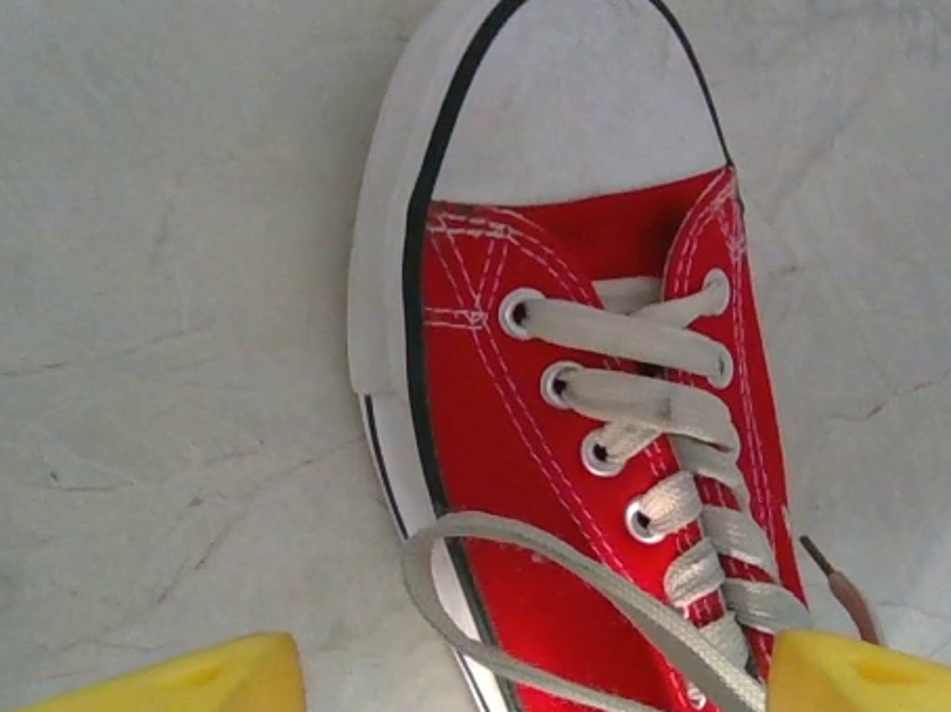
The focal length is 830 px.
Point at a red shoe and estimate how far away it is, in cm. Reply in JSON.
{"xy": [520, 488], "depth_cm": 16.0}
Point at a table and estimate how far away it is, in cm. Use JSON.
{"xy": [122, 174], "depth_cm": 15.5}
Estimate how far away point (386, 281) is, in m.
0.154
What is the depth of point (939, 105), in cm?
27.8
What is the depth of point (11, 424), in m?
0.145
